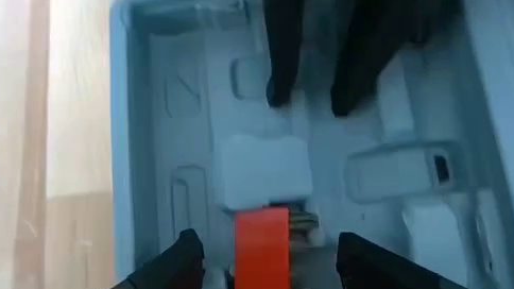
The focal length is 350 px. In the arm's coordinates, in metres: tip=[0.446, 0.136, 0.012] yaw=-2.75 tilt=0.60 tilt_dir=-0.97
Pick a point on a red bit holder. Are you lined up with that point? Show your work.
Red bit holder: pixel (261, 286)
Where the gripper would land, going straight down: (277, 250)
Gap right in the image ≈ -0.005 m
Gap up in the image ≈ -0.011 m
Image right, in the arm's axes = (cos(yaw), sin(yaw)) = (cos(-2.75), sin(-2.75)) = (-0.924, -0.382)
Image up, in the arm's axes = (-sin(yaw), cos(yaw)) = (0.382, -0.924)
Move = gap right × image right + gap up × image up = -0.005 × (-0.924, -0.382) + (-0.011) × (0.382, -0.924) = (0.000, 0.012) m
Goal = tip + move = (0.446, 0.136) + (0.000, 0.012) = (0.446, 0.148) m
Length of the move = √(0.000² + 0.012²) = 0.012 m
Lined up (within 0.02 m)? 0.012 < 0.02, so yes
